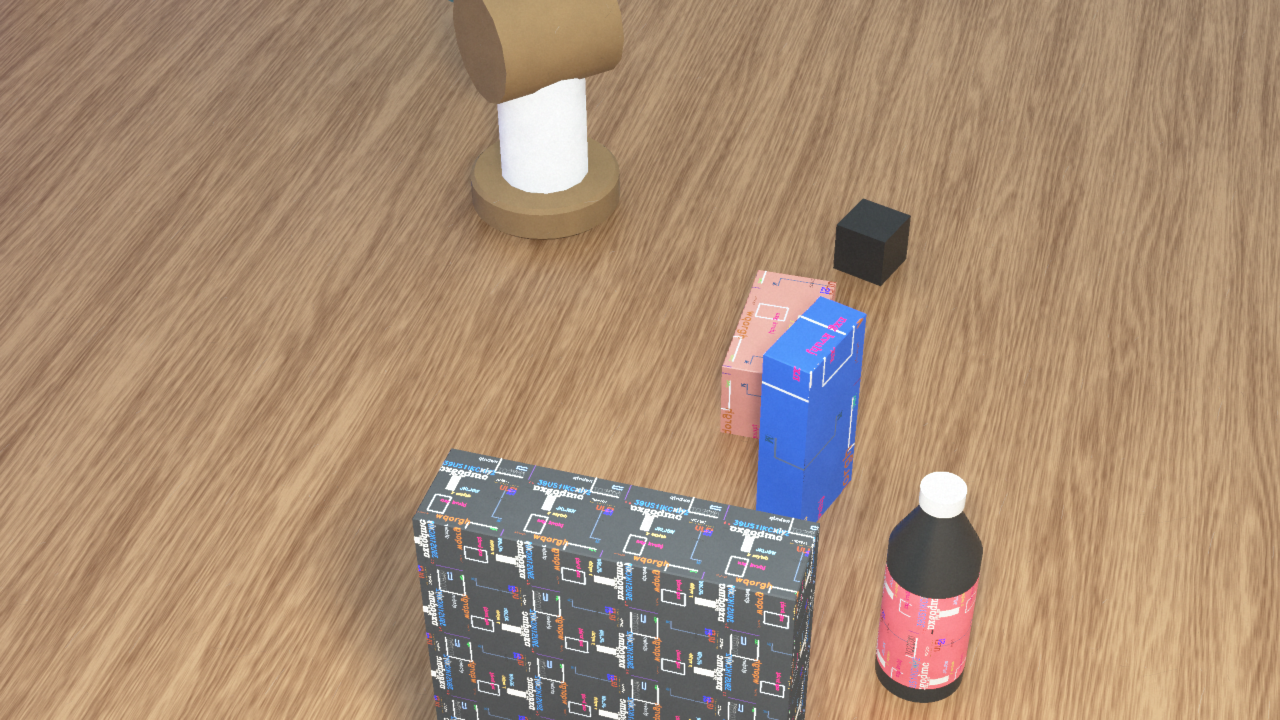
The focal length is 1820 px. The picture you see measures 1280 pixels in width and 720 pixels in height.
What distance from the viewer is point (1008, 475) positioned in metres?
1.452

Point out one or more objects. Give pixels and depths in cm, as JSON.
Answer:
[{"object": "bottle", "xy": [929, 594], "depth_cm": 120.6}]

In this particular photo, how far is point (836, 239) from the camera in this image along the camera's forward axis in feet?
5.383

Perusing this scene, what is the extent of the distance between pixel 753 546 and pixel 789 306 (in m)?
0.564

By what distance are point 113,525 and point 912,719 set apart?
63.1cm

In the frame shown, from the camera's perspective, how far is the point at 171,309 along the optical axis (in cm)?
162.4

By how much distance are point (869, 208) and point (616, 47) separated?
27.1cm

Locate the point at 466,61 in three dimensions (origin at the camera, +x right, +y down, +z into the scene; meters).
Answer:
(-0.157, -0.271, 1.651)

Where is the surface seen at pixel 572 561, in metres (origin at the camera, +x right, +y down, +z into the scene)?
(-0.036, 0.107, 0.966)

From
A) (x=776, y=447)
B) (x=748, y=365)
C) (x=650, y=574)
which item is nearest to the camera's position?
(x=650, y=574)

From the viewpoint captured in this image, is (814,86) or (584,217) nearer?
(584,217)

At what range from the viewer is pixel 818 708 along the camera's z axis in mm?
1274

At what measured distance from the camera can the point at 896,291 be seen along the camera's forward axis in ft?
5.366

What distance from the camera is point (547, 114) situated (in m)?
1.642

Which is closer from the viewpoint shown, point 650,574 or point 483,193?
point 650,574

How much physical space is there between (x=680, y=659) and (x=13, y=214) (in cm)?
101.8

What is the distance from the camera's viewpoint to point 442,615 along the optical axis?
3.370 ft

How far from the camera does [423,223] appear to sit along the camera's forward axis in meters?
1.721
